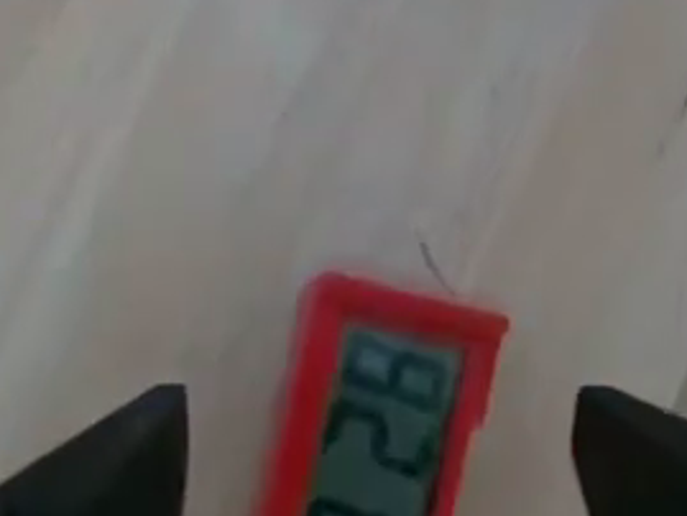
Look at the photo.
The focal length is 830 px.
What distance is the spot at (215, 121) from the camera at? (in cm) Round it. Number only. -> 15
Does the spot at (501, 169) fall at a range of less than 7.6 centimeters from the camera? -> Nope.
Determine whether the spot at (90, 187) is positioned at a distance of less than 11 centimeters from the camera. -> Nope.
distance from the spot at (90, 187) to the spot at (154, 113)? (in cm) Round it. Number only. -> 2
In this picture, how far from the camera is the spot at (75, 106)? (in cm) Round it. Number only. -> 15
Between the spot at (116, 266) and the spot at (501, 169), what's the distance? (in cm) Round it. Number only. -> 8
what is distance of the spot at (116, 266) to the camera
(in cm) Round it. Number only. -> 15
